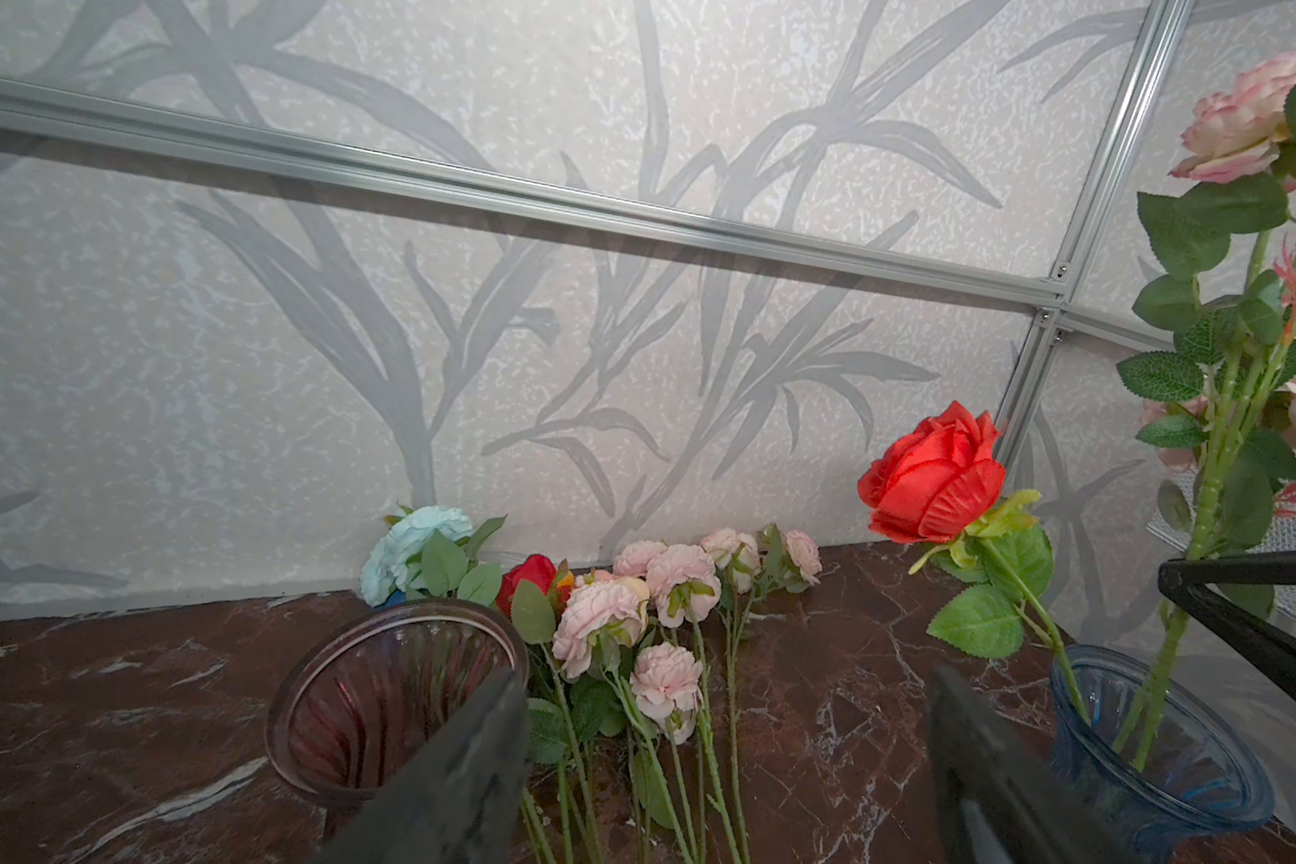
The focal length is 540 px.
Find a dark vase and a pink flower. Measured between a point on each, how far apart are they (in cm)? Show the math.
Dark vase: pixel (1227, 786), depth ≈ 28.1 cm
Pink flower: pixel (666, 676), depth ≈ 45.2 cm
Difference in the image plane ≈ 31.3 cm
Depth difference = 45.2 − 28.1 = 17.1 cm
Straight-line distance = √(difference in the image plane² + depth difference²) = √(31.3² + 17.1²) = 35.7 cm
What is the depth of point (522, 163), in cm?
50.4
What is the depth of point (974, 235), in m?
0.717
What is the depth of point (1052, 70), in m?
0.665
